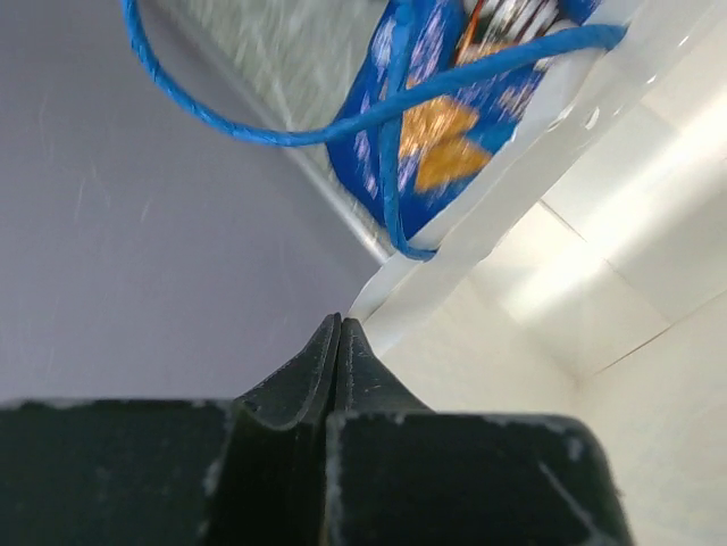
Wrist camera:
Query: distance camera point (323, 98)
Report lengths in centimetres. Roughly is fine.
Result: 43 cm
Query: distance camera point (695, 280)
Report lengths in centimetres. Roughly is fine.
Result: 27 cm
Query: distance camera point (25, 369)
Report lengths in centimetres. Roughly is fine.
Result: 23 cm
Query: distance camera point (124, 108)
Report lengths in centimetres. Roughly is fine.
Result: 38 cm
Query: distance camera point (89, 74)
Report lengths in centimetres. Roughly is fine.
Result: 38 cm
